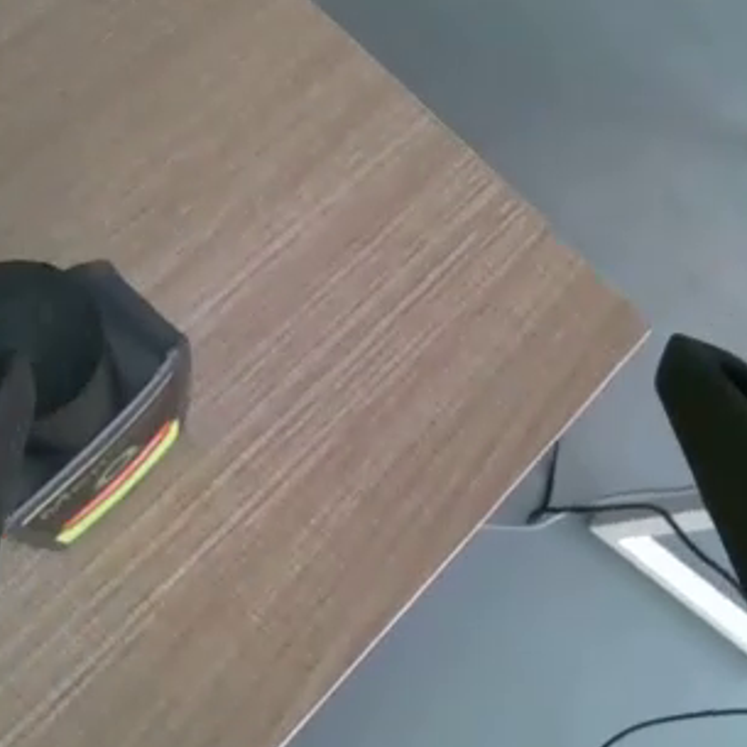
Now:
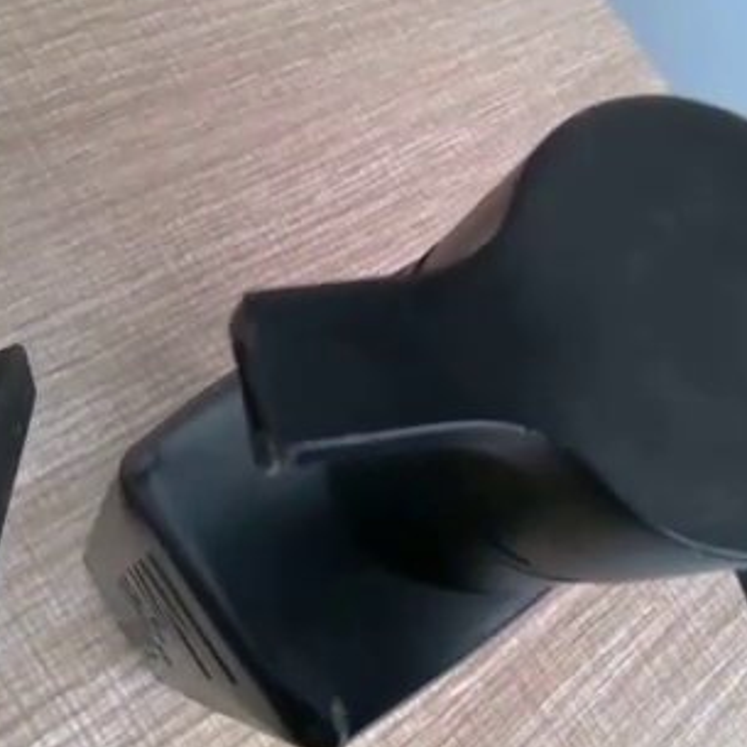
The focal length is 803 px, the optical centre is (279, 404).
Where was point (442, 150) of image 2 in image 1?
[191, 163]
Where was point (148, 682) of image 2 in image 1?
[46, 552]
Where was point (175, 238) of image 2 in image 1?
hidden
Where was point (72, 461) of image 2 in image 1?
out of view
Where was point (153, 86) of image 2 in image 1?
out of view
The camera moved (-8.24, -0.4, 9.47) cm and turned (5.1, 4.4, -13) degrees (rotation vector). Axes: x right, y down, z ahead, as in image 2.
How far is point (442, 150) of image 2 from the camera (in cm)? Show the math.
Same point in image 1: (191, 163)
Lens distortion: small
Without the rotation = (191, 163) rotated by (-5.1, -4.4, 13) degrees = (179, 217)
Disparity in x = 179 − 442 = -263 px
Pixels from centre = 179 − 279 = -100 px
Depth = (focal length × move right − pixels from centre × move ahead) ÷ disparity = (803 × (-8.24) − (-100) × 9.47) ÷ (-263) = (-6616.72 − (-947)) ÷ (-263) = -5669.72 ÷ (-263) = 21.6 cm
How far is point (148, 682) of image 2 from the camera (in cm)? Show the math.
Same point in image 1: (46, 552)
Lens distortion: small
Without the rotation = (46, 552) rotated by (-5.1, -4.4, 13) degrees = (-64, 565)
Disparity in x = -64 − 148 = -212 px
Pixels from centre = -64 − 279 = -343 px
Depth = (focal length × move right − pixels from centre × move ahead) ÷ disparity = (803 × (-8.24) − (-343) × 9.47) ÷ (-212) = (-6616.72 − (-3248.21)) ÷ (-212) = -3368.51 ÷ (-212) = 15.9 cm
